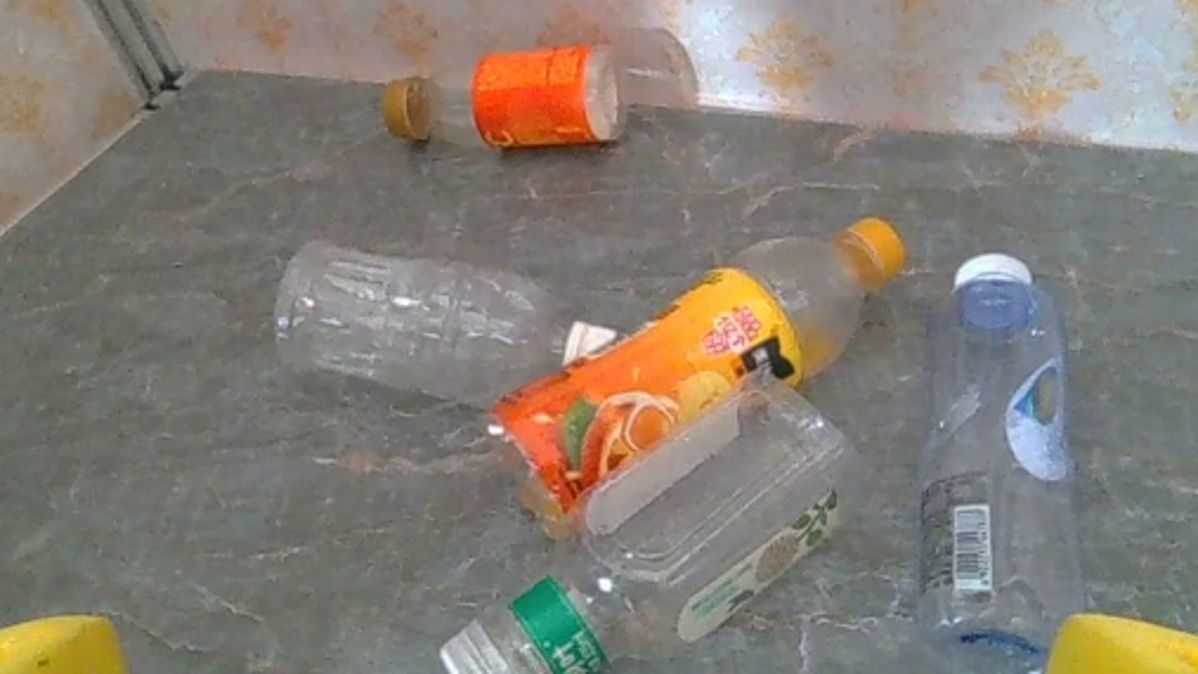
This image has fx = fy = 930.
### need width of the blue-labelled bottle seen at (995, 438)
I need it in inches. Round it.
It's about 2 in across.

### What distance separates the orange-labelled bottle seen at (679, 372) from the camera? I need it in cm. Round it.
It's 37 cm away.

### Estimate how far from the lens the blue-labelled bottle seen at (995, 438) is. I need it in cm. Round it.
33 cm from the camera.

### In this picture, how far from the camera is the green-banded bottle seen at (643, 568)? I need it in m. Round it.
Looks like 0.32 m.

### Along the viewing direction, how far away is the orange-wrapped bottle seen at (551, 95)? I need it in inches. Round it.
The depth is 22 in.

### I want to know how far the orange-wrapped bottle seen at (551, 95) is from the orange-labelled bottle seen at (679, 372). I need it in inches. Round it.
Roughly 10 in in a straight line.

